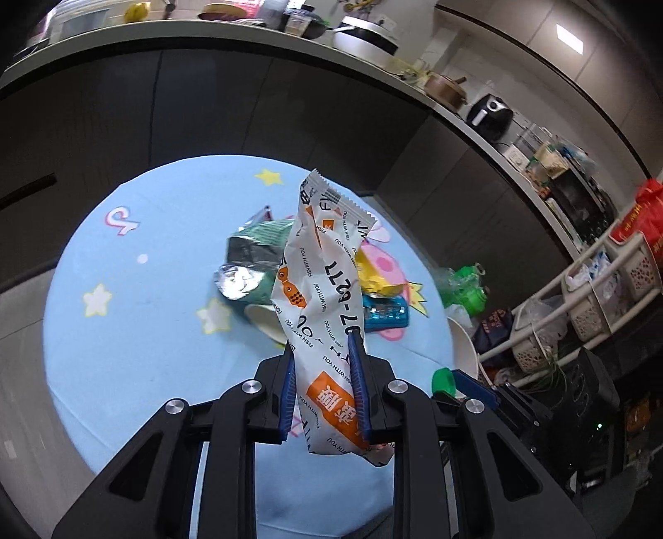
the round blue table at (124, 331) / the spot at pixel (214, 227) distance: 17 centimetres
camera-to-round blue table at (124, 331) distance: 18 centimetres
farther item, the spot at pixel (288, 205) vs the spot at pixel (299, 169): The spot at pixel (299, 169)
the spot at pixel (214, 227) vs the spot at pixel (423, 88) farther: The spot at pixel (423, 88)
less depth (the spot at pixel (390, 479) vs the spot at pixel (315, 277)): The spot at pixel (315, 277)
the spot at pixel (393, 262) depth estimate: 41 centimetres
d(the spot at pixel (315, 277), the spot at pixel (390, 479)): 24 centimetres
